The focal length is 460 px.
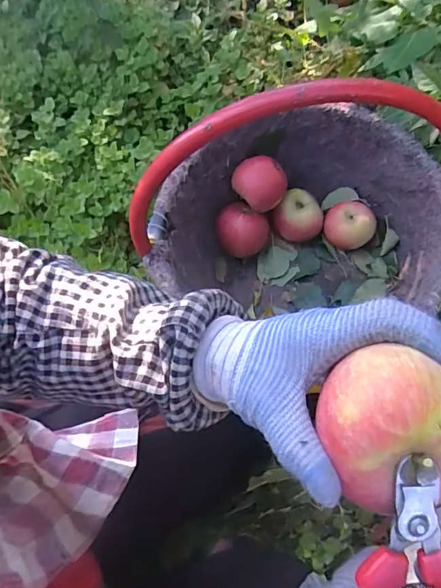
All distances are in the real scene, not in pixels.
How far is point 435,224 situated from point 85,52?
639mm

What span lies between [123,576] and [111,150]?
59.9 centimetres

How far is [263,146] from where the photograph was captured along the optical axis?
685 millimetres

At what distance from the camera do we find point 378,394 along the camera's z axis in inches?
8.17

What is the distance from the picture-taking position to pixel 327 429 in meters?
0.22

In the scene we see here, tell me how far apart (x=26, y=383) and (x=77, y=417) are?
0.23 metres

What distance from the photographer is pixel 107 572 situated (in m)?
0.55

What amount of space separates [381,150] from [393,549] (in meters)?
0.53

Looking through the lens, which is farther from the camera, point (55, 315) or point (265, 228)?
point (265, 228)

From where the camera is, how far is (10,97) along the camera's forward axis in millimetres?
793

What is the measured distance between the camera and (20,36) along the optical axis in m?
0.87

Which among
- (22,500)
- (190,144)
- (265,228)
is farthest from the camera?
(265,228)

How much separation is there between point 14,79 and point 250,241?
1.602 feet

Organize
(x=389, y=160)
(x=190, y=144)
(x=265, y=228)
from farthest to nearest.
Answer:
(x=265, y=228), (x=389, y=160), (x=190, y=144)

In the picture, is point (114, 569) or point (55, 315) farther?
point (114, 569)

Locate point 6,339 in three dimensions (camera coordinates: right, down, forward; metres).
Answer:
(-0.142, 0.031, 0.320)

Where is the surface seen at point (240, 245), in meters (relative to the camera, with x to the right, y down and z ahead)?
(0.033, -0.074, 0.708)

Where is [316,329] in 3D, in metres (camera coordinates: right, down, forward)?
(0.052, 0.019, 0.244)

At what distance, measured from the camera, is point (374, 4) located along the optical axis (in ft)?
1.93

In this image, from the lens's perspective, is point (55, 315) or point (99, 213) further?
point (99, 213)

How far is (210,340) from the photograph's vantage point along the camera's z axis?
0.29m

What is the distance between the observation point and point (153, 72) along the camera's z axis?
76.5 cm

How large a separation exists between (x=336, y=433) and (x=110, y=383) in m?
0.17
